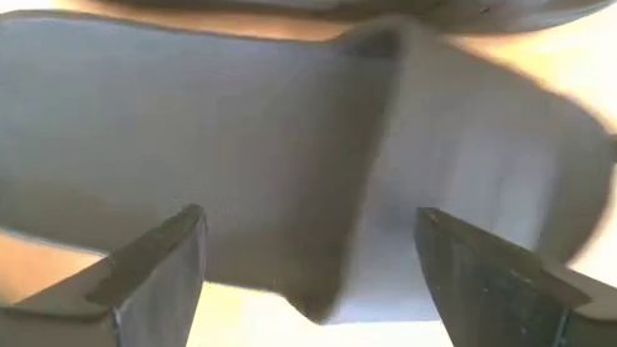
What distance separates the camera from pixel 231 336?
169 millimetres

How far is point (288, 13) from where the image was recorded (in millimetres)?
157

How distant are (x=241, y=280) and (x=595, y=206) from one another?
140mm

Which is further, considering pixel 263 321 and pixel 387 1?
pixel 263 321

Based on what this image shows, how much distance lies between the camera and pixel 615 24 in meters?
0.201

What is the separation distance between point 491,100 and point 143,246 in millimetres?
115

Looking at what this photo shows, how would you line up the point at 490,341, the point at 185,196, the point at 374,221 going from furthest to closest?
the point at 185,196 → the point at 374,221 → the point at 490,341

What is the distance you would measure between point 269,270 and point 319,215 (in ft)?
0.088

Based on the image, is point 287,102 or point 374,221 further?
point 287,102

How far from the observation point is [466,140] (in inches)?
5.14

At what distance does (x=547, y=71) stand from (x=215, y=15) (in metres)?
0.153

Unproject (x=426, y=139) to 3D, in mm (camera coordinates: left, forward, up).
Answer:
(-35, 124, 10)

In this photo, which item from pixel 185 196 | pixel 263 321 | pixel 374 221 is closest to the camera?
pixel 374 221

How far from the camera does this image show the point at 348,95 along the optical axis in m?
0.142

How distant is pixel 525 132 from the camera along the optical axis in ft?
0.469

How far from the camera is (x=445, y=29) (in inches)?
6.62

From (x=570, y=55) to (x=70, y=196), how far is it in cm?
22.2

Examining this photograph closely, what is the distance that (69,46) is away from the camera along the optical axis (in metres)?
0.127

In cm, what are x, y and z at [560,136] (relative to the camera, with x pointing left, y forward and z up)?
(-9.1, 15.3, 1.4)

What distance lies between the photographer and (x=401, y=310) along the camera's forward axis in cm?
13.1

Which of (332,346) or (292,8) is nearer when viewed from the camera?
(292,8)

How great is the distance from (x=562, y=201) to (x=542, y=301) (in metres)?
0.109

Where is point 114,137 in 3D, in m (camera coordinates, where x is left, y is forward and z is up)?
(0.067, 0.134, 0.012)
